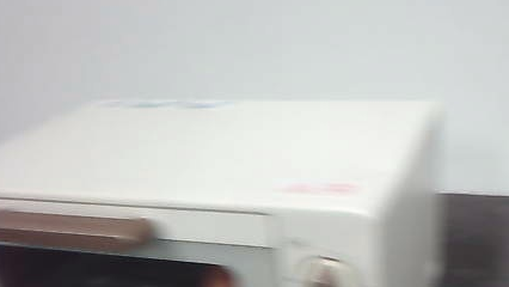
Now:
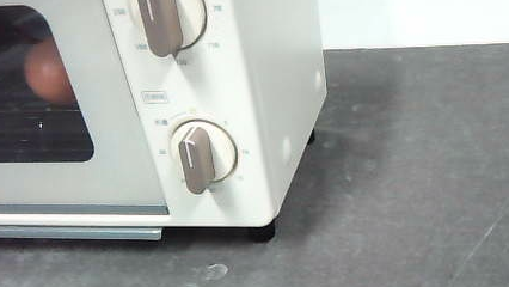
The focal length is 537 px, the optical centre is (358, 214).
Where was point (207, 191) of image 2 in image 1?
out of view
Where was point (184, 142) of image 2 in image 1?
out of view
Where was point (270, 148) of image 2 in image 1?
out of view
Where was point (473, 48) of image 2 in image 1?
out of view
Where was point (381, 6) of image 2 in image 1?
[488, 160]
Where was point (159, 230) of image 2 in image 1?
out of view
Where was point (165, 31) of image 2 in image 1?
out of view
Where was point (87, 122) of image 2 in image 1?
out of view
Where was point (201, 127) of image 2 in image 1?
out of view
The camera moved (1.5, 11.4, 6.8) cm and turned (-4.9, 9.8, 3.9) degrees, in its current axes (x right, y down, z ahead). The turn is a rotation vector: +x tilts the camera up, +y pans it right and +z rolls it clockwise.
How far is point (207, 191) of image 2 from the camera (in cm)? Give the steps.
Match in image 1: out of view, so can't triangulate
Depth: about 31.0 cm
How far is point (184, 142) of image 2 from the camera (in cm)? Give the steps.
Match in image 1: out of view, so can't triangulate
Depth: about 27.5 cm
